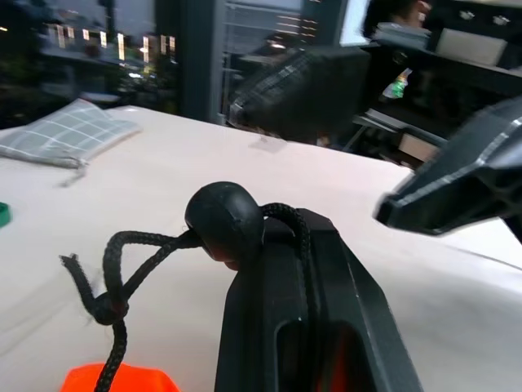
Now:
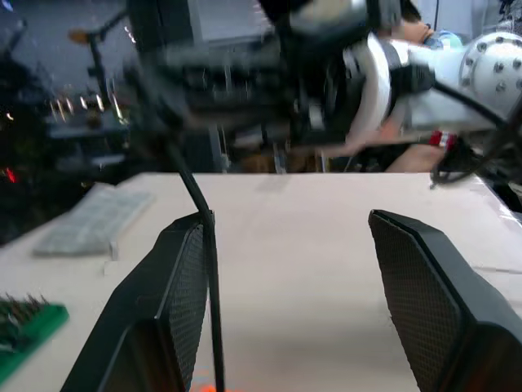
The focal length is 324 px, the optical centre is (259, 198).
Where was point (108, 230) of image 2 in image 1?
[79, 147]
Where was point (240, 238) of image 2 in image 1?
hidden
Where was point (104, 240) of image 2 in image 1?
[73, 155]
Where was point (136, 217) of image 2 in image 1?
[114, 142]
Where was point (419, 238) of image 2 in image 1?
on the gripper
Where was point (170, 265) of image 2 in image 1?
on the gripper
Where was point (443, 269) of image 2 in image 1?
on the gripper
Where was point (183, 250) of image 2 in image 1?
on the gripper
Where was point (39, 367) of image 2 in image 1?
out of view
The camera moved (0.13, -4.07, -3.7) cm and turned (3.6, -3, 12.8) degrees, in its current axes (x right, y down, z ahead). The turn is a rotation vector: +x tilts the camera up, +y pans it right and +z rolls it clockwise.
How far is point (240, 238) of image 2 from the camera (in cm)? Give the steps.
Same point in image 1: hidden, so can't triangulate
Depth by eye ≈ 47.5 cm
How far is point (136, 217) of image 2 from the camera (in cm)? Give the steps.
Same point in image 1: (114, 142)
Lens distortion: small
Corrected for the turn = (114, 142) rotated by (-3.6, 3, -12.8) degrees = (128, 194)
Parallax in y = 194 − 217 = -23 px
Pixels from centre = 194 − 198 = -4 px
Depth = (focal length × move down − pixels from centre × move ahead) ÷ parallax = (324 × (-4.07) − (-4) × (-3.7)) ÷ (-23) = (-1318.68 − 14.8) ÷ (-23) = -1333.48 ÷ (-23) = 58.0 cm
